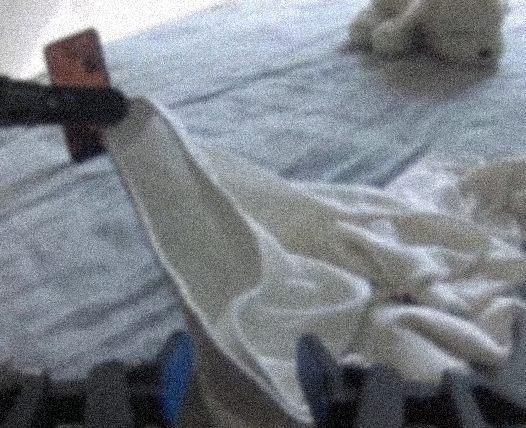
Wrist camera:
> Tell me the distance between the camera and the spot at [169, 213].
About 18.7 cm
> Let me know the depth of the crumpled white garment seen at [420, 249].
About 23.1 cm
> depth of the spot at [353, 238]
About 23.6 cm
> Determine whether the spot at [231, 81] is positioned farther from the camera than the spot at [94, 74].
Yes
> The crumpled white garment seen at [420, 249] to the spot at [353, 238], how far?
About 3.7 cm
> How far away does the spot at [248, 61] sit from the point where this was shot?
About 71.6 cm
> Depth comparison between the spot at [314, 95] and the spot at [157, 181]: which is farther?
The spot at [314, 95]
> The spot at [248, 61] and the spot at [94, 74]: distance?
About 27.9 cm
